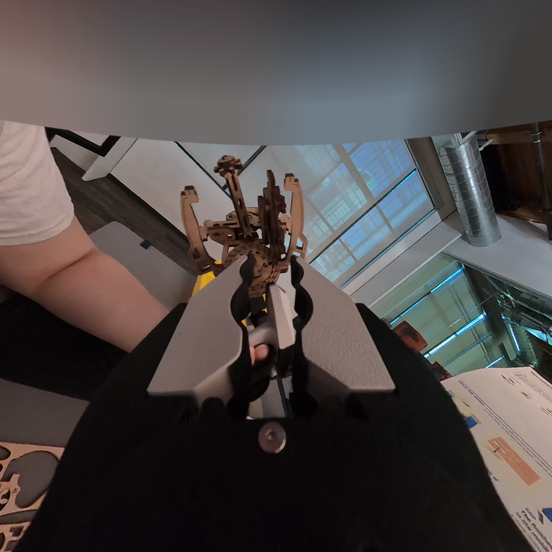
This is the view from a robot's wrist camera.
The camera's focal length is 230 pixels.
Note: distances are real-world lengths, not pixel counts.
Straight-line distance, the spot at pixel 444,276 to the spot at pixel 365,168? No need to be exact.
250 cm
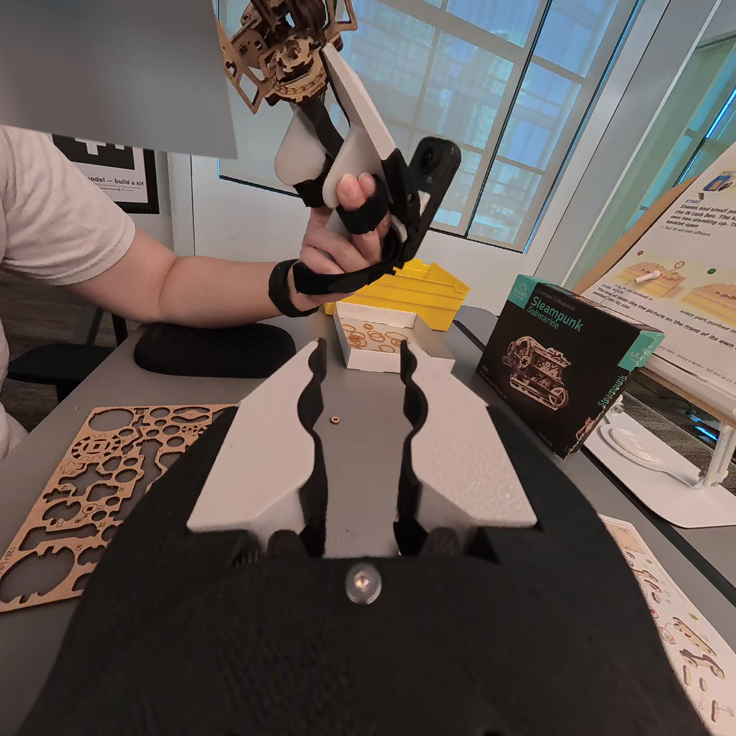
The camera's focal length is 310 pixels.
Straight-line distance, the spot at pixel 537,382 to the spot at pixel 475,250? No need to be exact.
308 cm
